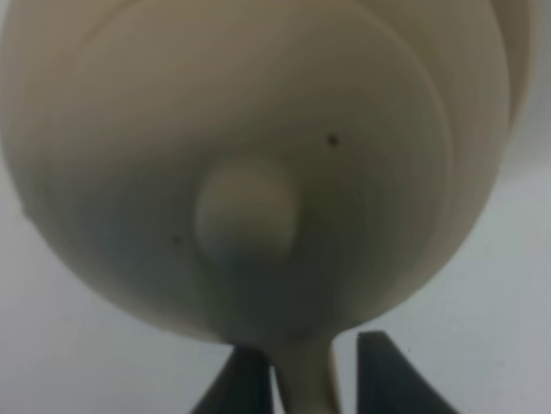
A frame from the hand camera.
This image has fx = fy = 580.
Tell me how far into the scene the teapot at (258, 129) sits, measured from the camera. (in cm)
About 8.5 cm
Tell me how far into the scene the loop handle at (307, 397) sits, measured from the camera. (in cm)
About 11.4 cm
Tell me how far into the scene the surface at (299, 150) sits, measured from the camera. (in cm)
About 8.6 cm
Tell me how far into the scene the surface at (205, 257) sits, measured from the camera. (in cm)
About 9.4 cm
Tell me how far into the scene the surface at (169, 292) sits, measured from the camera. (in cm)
About 10.0 cm
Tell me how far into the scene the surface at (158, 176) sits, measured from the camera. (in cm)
About 8.9 cm
